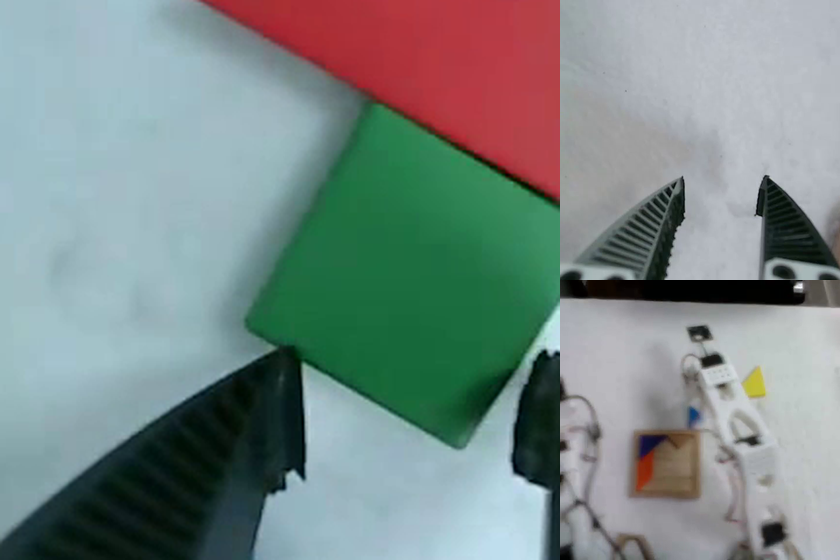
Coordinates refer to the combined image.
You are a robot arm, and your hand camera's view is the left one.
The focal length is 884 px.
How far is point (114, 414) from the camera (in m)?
0.144
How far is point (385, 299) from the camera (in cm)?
12.7
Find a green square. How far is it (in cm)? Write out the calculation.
Position in the image: (422, 266)
Opposite edges: (307, 213), (534, 342)
Size in pixels = √((534 - 307)² + (342 - 213)²) = 261 px
Physical size ≈ 3.7 cm
Depth = focal length · physical size / size in pixels = 884 · 3.7 / 261 = 12.5 cm
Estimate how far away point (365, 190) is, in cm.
12.4
